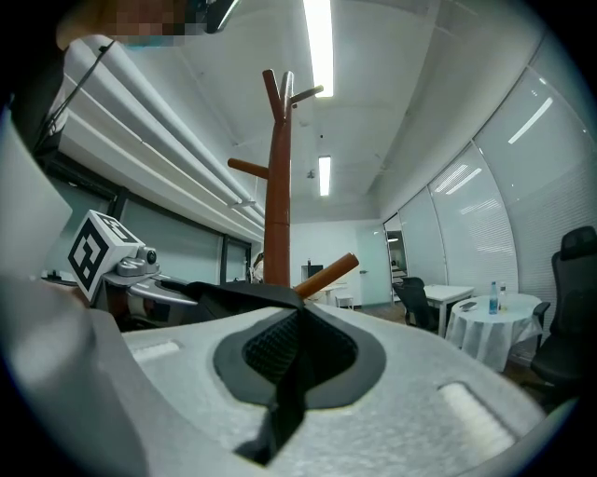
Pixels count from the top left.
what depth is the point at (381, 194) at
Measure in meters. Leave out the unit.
3.82
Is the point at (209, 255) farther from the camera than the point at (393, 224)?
no
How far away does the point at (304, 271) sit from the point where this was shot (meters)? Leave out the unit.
3.17
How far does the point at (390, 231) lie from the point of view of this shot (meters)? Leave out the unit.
3.92
